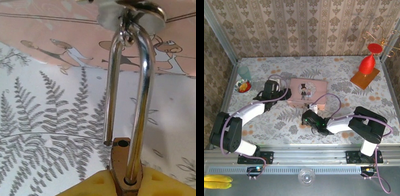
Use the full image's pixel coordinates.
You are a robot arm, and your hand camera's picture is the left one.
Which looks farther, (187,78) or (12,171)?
(12,171)

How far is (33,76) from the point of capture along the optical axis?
178mm

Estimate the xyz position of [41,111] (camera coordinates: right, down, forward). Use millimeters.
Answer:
(-41, 10, 160)

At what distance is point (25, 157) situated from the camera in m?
0.157

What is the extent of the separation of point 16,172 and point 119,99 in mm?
96

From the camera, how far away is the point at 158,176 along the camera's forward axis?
8.0cm

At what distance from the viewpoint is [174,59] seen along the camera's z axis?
0.304ft

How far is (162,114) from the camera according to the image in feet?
0.351

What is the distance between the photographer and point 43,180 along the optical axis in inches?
5.54

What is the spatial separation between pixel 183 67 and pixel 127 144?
4.6 centimetres

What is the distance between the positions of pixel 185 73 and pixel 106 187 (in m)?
0.068

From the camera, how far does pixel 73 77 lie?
0.499 ft

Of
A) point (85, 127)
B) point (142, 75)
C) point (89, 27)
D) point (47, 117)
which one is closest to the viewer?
point (142, 75)

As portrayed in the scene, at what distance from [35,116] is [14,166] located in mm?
40

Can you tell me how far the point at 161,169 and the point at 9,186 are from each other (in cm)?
11.6

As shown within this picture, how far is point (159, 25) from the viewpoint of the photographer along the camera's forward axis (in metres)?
0.067

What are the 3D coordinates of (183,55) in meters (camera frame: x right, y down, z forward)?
(0.037, -0.018, 0.087)

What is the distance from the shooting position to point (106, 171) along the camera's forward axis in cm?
8.9

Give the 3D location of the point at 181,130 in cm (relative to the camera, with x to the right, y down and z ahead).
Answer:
(4.2, 1.6, 9.9)

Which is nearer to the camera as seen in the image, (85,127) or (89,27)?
(89,27)

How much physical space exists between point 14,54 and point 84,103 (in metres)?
0.105

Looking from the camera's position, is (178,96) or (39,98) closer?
(178,96)

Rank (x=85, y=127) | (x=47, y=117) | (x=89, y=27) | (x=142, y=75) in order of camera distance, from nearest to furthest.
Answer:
1. (x=142, y=75)
2. (x=89, y=27)
3. (x=85, y=127)
4. (x=47, y=117)
